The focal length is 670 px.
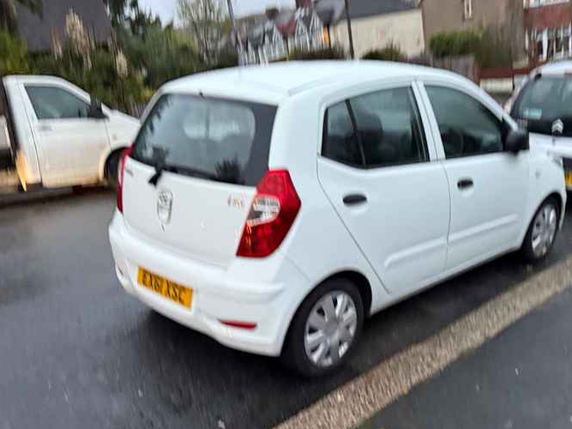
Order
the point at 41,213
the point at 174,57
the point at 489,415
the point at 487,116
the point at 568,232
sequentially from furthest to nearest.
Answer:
the point at 174,57 → the point at 41,213 → the point at 568,232 → the point at 487,116 → the point at 489,415

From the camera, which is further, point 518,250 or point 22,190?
point 22,190

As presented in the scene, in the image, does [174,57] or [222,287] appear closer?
[222,287]

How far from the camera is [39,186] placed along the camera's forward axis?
30.6ft

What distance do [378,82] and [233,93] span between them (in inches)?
36.6

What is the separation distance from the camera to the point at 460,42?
102ft

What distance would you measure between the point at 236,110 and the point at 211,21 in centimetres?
2393

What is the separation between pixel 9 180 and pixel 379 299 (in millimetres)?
6336

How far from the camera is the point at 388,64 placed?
15.1ft

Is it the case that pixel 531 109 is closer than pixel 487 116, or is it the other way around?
pixel 487 116

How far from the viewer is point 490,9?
129 ft

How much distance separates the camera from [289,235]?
3584 mm

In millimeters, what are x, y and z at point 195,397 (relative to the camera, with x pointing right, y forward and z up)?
(-511, 3793, -1032)

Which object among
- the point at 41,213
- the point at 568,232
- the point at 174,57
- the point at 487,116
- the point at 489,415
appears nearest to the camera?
the point at 489,415

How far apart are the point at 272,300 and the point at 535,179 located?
2809 millimetres

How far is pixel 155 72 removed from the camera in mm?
17757

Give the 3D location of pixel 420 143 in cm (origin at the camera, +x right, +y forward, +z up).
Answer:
(88, 438, 46)

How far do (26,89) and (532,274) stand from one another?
22.5 feet

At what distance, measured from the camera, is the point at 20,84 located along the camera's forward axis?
29.7ft

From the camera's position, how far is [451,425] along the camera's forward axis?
3.45 meters

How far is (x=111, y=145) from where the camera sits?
974 centimetres

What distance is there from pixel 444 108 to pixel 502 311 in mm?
1524

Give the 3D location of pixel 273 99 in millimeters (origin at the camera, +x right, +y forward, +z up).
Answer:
(-64, 3728, 626)
